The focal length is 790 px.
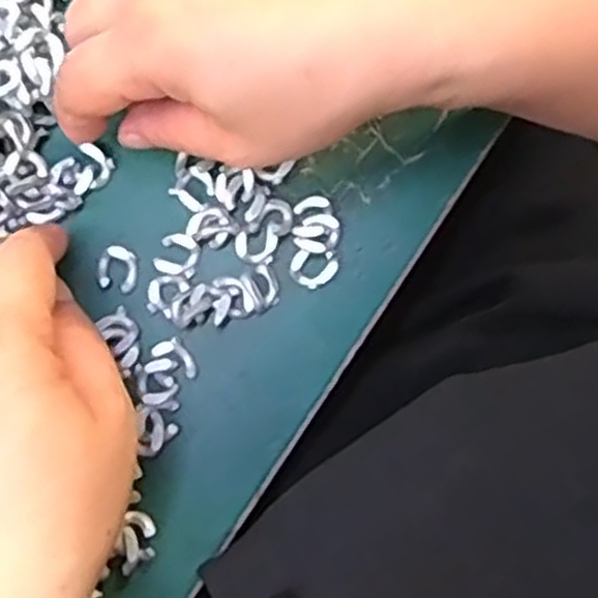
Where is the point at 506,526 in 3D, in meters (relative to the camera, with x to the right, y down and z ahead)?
(0.048, 0.051, 0.198)

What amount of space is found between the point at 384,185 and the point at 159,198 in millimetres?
83

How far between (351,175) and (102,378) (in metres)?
0.117

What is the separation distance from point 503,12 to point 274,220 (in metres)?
0.112

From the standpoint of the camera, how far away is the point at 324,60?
21.1 centimetres

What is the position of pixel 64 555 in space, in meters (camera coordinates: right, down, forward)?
(-0.061, 0.064, 0.214)

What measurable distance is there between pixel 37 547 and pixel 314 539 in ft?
0.255

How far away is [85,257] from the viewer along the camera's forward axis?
0.287 meters

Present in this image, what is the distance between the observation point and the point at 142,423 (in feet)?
0.927

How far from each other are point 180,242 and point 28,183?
0.058 metres

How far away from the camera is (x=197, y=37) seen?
0.207 metres

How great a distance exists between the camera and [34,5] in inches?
10.69

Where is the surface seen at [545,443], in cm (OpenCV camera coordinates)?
(6.1, 3.5, 21.0)

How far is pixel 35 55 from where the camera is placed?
26.9cm

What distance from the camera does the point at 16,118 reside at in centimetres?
27.1

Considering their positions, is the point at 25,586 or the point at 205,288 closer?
the point at 25,586

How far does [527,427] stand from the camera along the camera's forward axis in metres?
0.220

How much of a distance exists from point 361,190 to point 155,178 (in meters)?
0.076

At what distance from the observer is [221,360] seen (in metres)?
0.288
